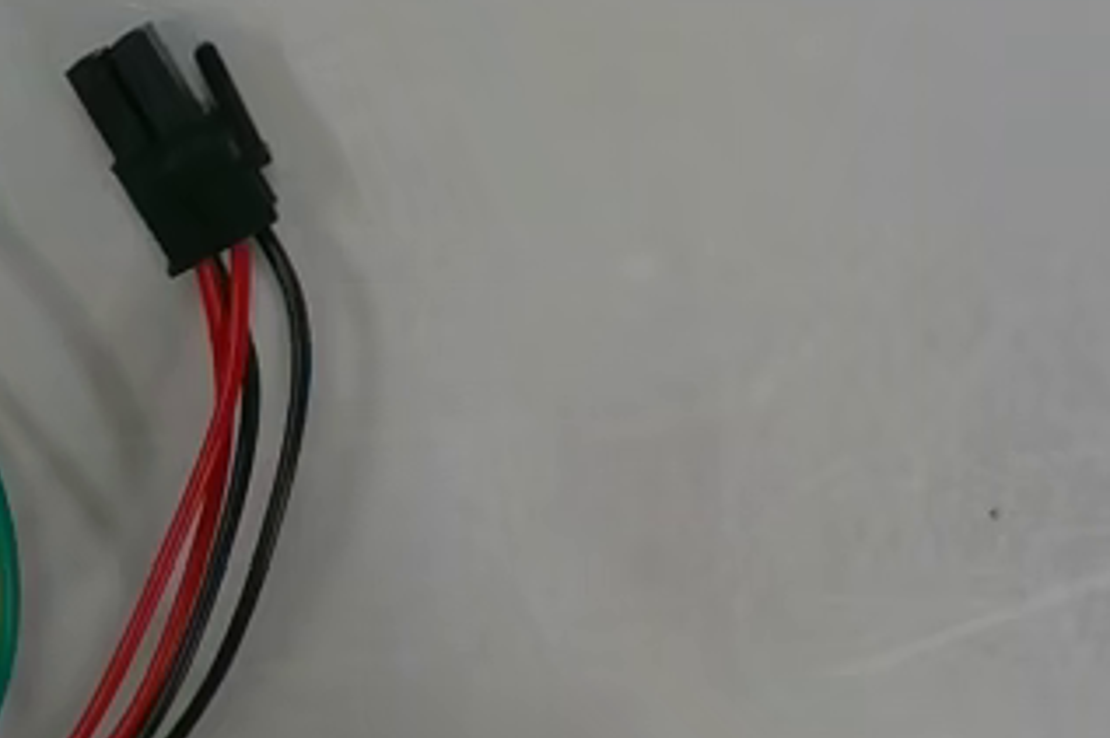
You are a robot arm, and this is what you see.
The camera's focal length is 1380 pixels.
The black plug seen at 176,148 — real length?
Based on the photo, the length of the black plug seen at 176,148 is estimated at 2.7 centimeters.
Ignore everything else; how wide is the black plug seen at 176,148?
The true width of the black plug seen at 176,148 is 1.8 centimeters.
